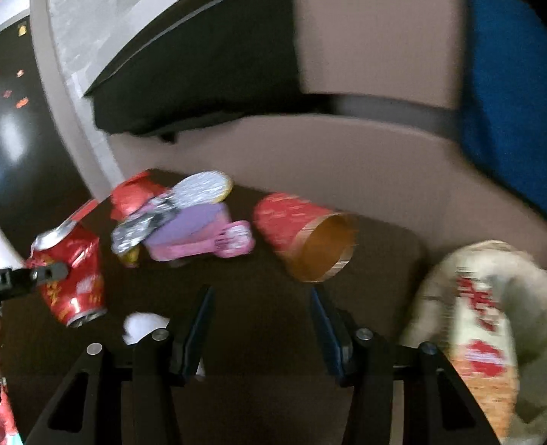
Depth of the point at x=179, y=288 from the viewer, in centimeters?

22.5 centimeters

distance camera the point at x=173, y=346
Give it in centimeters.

6.8 centimeters

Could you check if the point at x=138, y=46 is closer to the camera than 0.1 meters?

nope

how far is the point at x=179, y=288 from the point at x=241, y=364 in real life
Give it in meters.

0.109 meters

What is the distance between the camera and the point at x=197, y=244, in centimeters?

24.8 centimeters

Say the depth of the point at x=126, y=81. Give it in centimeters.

32.2 centimeters

